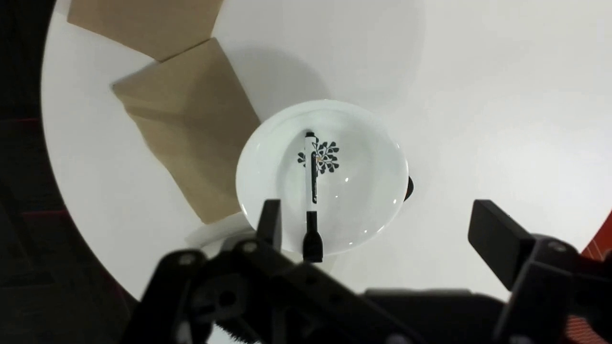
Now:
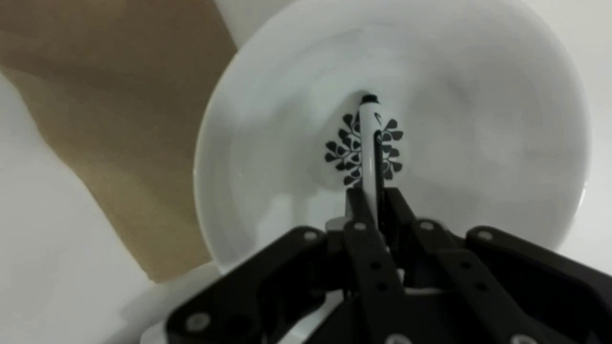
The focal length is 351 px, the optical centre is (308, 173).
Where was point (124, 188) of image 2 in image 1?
[190, 174]
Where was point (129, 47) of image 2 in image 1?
[196, 105]
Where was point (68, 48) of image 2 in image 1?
[164, 105]
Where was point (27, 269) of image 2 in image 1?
[136, 215]
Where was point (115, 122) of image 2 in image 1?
[187, 141]
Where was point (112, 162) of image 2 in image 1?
[184, 161]
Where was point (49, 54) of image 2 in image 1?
[154, 108]
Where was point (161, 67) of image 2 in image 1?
[211, 115]
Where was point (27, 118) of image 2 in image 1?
[141, 138]
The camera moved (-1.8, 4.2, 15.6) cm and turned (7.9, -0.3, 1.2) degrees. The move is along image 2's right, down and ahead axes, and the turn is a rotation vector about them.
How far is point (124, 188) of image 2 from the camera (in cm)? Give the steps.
Match in image 1: (190, 174)
Lens distortion: small
Without the rotation = (190, 174) rotated by (-7.9, 0.3, -1.2) degrees = (191, 225)
Parallax in x = 191 - 124 = 67 px
Pixels from centre = 191 - 308 = -117 px
Depth = (focal length * move right - pixels from centre * move ahead) / parallax = (351 * (-1.8) - (-117) * 15.6) / 67 = (-631.8 - (-1825.2)) / 67 = 1193.4 / 67 = 17.8 cm
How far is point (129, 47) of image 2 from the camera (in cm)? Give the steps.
Match in image 1: (196, 105)
Lens distortion: small
Without the rotation = (196, 105) rotated by (-7.9, 0.3, -1.2) degrees = (199, 157)
Parallax in y = 157 - 47 = 110 px
Pixels from centre = 157 - 173 = -16 px
Depth = (focal length * move down - pixels from centre * move ahead) / parallax = (351 * 4.2 - (-16) * 15.6) / 110 = (1474.2 - (-249.6)) / 110 = 1723.8 / 110 = 15.7 cm
